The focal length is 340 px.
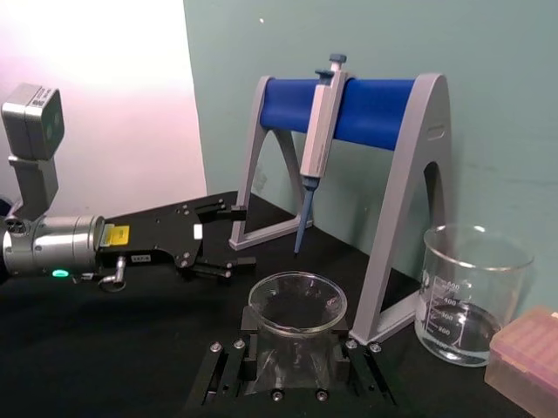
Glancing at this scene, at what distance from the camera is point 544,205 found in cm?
32.7

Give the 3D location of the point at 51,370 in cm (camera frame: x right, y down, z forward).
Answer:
(-22.8, 16.4, 34.5)

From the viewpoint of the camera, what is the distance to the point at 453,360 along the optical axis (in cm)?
33.5

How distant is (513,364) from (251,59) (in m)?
0.667

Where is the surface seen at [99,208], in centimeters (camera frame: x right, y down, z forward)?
(-52.0, -0.2, 100.4)

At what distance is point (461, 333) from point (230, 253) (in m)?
0.351

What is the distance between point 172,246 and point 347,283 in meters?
0.255

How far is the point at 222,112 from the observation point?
0.892m

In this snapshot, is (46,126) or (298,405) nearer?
(298,405)

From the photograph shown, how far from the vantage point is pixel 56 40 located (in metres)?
0.823

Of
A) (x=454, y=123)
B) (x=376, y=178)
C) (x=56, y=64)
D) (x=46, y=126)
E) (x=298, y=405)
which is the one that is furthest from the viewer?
(x=56, y=64)

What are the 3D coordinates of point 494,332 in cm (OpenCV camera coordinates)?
(20.2, 11.4, 31.6)

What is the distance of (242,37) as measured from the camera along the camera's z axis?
72.1 cm

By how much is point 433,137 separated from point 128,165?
897mm

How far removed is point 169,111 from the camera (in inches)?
39.55

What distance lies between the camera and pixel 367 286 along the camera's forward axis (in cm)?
35.2

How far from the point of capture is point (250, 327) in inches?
5.97

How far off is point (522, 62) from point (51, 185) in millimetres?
430

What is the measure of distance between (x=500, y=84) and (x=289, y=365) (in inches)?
13.51

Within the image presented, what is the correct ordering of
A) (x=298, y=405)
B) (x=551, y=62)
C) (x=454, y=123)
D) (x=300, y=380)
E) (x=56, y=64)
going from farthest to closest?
(x=56, y=64)
(x=454, y=123)
(x=551, y=62)
(x=300, y=380)
(x=298, y=405)

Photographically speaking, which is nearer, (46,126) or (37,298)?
(46,126)

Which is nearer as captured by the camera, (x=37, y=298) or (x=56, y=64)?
(x=37, y=298)

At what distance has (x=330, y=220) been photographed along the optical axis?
2.023 ft
